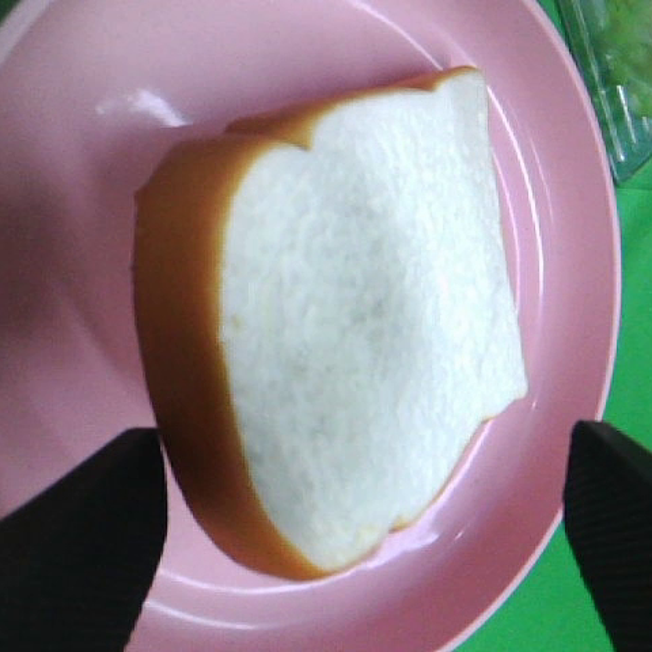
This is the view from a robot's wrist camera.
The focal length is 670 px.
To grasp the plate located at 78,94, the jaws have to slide left.
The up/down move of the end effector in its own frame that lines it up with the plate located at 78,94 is 6.2 centimetres up.
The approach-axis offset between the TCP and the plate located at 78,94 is 4.8 centimetres.
